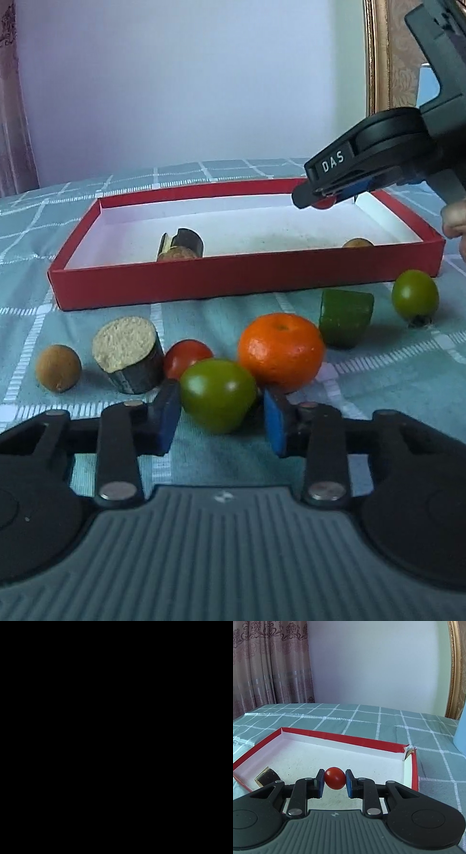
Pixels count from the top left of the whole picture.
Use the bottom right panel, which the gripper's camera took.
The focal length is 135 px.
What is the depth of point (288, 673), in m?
1.079
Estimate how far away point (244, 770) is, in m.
0.236
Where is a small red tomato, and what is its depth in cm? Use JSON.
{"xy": [334, 780], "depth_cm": 11.9}
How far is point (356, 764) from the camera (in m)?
0.252
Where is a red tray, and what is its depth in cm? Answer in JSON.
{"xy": [341, 738], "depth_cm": 28.5}
